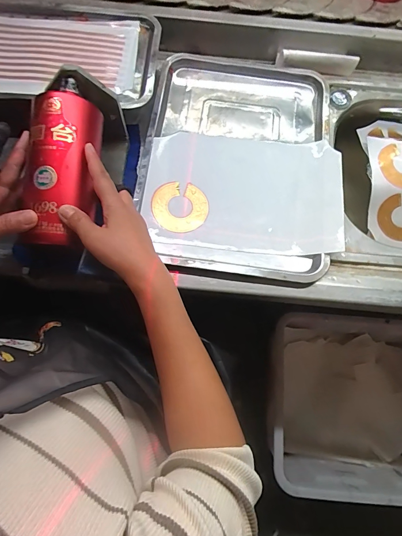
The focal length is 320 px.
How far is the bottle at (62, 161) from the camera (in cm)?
38.9
